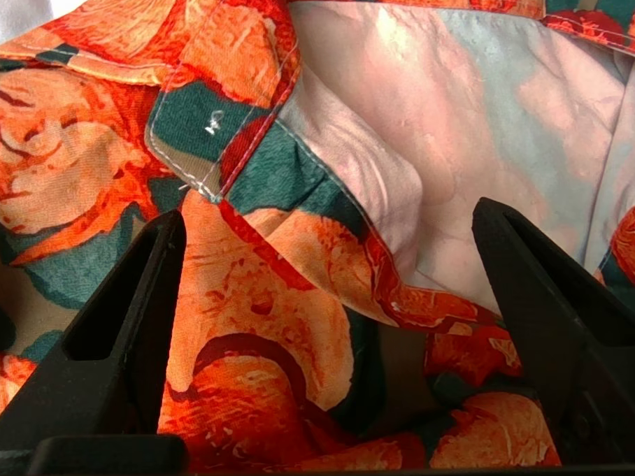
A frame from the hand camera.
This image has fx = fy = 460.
For my depth test, please say which of pixel (191,163) and pixel (461,238) is the farther object.
Answer:
Pixel (461,238).
Is pixel (344,445) less than 9 cm out from the lens? Return a boolean.
Answer:
False
What's farther from the viewpoint: pixel (366,56) or pixel (317,386)?
Answer:
Pixel (366,56).
Checking: how far is pixel (324,75) from my camera right now?
Answer:
19.7 cm.
Let me know the depth of pixel (249,368).
Answer:
14.0 cm.
